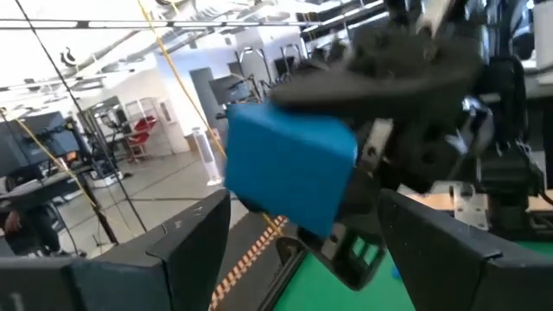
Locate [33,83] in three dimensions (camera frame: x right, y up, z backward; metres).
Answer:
(-3.386, 1.035, -3.813)

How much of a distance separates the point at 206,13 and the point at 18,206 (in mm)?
4039

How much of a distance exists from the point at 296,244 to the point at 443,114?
551 millimetres

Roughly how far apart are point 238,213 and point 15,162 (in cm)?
192.7

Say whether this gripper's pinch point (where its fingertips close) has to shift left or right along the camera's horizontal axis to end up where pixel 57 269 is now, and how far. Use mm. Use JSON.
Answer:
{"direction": "left", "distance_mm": 38}

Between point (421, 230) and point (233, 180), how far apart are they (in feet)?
0.190

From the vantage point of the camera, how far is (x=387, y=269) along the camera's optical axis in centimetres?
49.7

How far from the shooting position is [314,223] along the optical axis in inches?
3.42

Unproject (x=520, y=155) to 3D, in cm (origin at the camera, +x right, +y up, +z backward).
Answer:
(37.8, 0.5, -43.2)

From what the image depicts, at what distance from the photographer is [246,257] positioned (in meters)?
2.201

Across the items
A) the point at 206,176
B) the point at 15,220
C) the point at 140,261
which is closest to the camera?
the point at 140,261

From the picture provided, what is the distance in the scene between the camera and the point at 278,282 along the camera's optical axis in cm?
52.9

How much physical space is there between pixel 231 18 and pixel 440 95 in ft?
18.782

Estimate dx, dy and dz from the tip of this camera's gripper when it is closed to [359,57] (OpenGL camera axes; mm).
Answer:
(23, 61, -6)

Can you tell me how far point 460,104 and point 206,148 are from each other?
4361 millimetres

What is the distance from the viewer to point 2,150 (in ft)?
6.739

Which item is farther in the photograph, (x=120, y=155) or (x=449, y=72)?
(x=120, y=155)

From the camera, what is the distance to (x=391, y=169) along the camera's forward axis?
150 millimetres

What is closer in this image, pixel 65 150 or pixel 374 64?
pixel 374 64

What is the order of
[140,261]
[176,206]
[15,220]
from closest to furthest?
[140,261], [15,220], [176,206]

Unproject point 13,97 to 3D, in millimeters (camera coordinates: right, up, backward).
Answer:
(-3519, 811, -3671)

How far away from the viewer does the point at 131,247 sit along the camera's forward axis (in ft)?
0.215

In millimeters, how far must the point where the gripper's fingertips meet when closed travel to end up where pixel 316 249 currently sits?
86

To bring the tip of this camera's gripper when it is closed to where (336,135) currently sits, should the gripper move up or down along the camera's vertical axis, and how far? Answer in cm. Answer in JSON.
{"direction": "up", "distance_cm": 2.6}

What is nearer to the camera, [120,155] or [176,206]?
[176,206]

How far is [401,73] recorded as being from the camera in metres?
0.118

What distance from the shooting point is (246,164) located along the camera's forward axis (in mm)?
87
